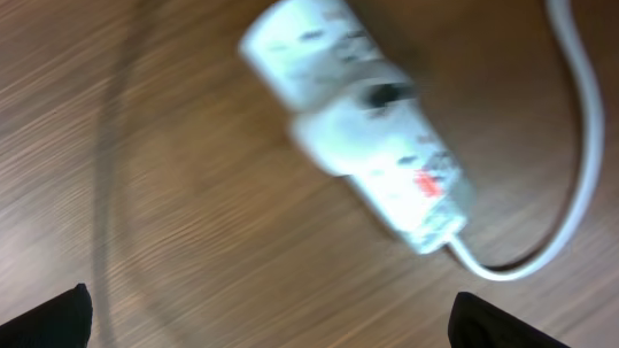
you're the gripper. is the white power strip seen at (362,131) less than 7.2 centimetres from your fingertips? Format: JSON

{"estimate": false}

